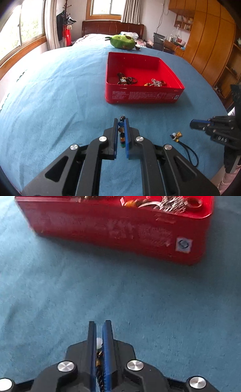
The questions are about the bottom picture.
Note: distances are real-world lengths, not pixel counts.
The segment joining pixel (116, 284) and pixel (126, 256) has a length of 3.9 cm.
From the camera's viewpoint, the farther of pixel (89, 236) and pixel (80, 387) is pixel (89, 236).
Measured from the camera, the farther of pixel (233, 345) and pixel (126, 256) is pixel (126, 256).
In camera coordinates, pixel (29, 349) has a depth of 19.6 cm.
Of the two, pixel (116, 284) and pixel (169, 335), the one nearest the camera is pixel (169, 335).
